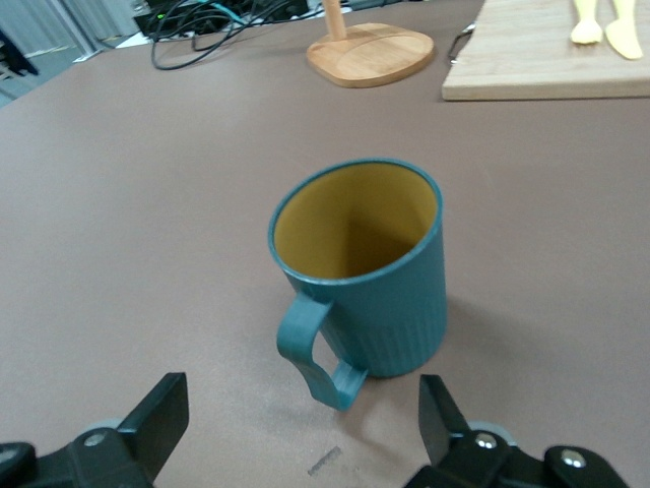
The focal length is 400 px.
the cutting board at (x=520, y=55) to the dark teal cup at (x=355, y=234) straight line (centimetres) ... 31.5
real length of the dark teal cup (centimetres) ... 12.1
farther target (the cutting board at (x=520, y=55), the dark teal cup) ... cutting board
